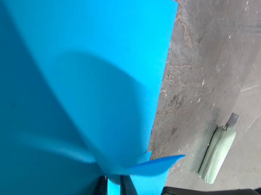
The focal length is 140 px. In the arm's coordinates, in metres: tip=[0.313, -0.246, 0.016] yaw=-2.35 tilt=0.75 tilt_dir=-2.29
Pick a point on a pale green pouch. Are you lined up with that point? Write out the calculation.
Pale green pouch: at (217, 154)
Where the gripper would land, going straight down: (111, 184)
Gap right in the image ≈ 0.387 m
Gap up in the image ≈ -0.211 m (measured parallel to the ground, though from here the point appears above the landing spot)
Image right, in the arm's axes = (cos(yaw), sin(yaw)) = (cos(-2.35), sin(-2.35)) = (-0.703, -0.711)
Image up, in the arm's axes = (-sin(yaw), cos(yaw)) = (0.711, -0.703)
Move = gap right × image right + gap up × image up = 0.387 × (-0.703, -0.711) + (-0.211) × (0.711, -0.703) = (-0.422, -0.127) m
New position = tip + move = (0.313, -0.246) + (-0.422, -0.127) = (-0.109, -0.373) m
Length of the move = √((-0.422)² + (-0.127)²) = 0.441 m
Lined up (within 0.02 m)? 0.441 ≥ 0.02, so no
